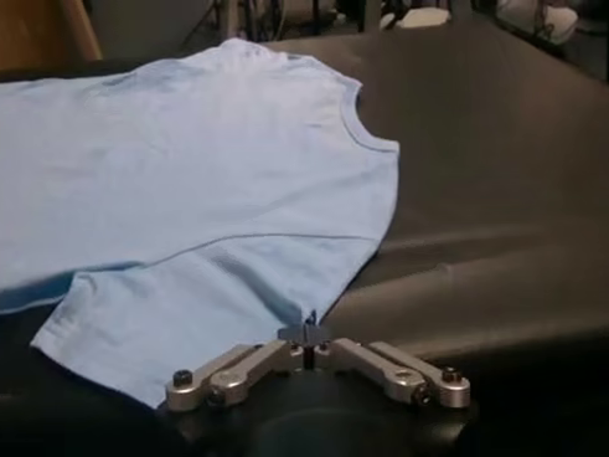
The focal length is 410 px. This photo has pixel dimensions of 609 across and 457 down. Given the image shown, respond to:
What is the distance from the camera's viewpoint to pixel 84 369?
23.2 centimetres

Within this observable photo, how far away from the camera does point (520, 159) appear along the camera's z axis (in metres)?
0.373

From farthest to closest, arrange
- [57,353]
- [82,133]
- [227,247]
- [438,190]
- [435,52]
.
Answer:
[435,52], [82,133], [438,190], [227,247], [57,353]

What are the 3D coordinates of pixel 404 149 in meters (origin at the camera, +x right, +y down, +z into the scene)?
(0.096, -0.075, 0.398)

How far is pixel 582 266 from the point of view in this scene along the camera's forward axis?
278 millimetres

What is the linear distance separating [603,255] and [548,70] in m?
0.320

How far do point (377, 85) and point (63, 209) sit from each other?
14.77 inches

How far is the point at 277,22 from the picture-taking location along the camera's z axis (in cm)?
233.1

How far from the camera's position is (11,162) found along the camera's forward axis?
41.2 cm

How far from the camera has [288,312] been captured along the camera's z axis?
0.845 feet

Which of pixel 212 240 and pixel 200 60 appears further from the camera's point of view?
pixel 200 60

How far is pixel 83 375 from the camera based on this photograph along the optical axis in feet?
0.752

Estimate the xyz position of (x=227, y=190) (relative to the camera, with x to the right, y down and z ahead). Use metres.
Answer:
(-0.068, -0.033, 0.355)

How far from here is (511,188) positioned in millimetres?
344

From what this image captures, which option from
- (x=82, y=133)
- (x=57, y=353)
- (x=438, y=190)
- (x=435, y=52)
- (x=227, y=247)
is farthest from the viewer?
(x=435, y=52)

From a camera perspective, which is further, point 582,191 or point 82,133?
point 82,133

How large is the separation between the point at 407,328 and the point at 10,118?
527mm

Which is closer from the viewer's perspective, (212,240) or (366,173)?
(212,240)

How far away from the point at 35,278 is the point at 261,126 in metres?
0.259

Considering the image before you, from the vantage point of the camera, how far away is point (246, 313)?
26.0 centimetres

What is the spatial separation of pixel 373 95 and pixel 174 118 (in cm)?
23.4

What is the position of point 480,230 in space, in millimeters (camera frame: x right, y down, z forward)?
(130, 1, 309)

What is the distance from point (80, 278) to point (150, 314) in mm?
66
